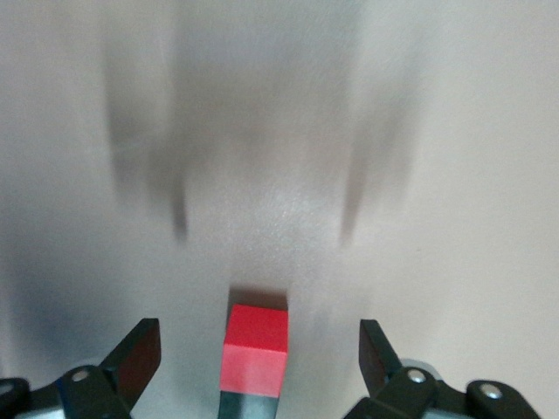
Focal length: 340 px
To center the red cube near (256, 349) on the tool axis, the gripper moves 2mm left and 5mm down.
